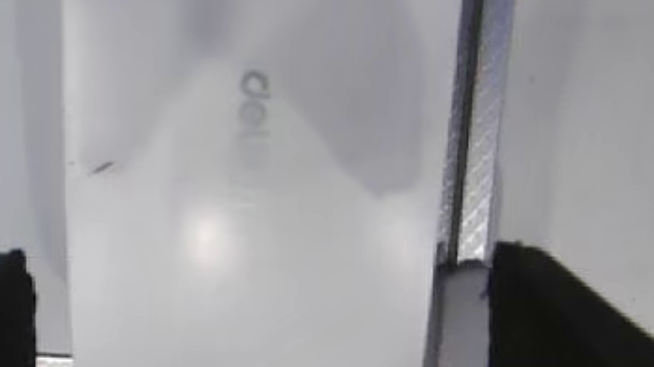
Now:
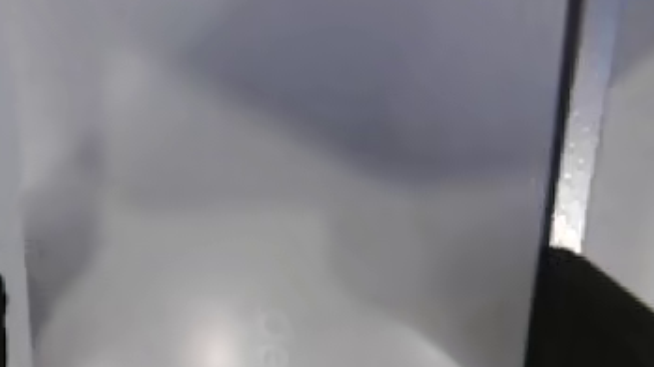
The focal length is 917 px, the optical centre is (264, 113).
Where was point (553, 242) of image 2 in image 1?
[485, 91]
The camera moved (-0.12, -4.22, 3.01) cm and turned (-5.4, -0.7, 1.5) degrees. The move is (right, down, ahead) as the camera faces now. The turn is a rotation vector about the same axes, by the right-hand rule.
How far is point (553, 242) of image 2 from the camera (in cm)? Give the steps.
Match in image 1: (485, 91)
Lens distortion: small
With the camera's turn undone = (485, 91) rotated by (5.4, 0.7, -1.5) degrees = (497, -2)
Parallax in y = -2 - 242 = -244 px
Pixels from centre = -2 - 113 = -115 px
Depth = (focal length × move down - pixels from centre × move ahead) / parallax = (917 × (-4.22) - (-115) × 3.01) / (-244) = (-3869.74 - (-346.15)) / (-244) = -3523.59 / (-244) = 14.4 cm
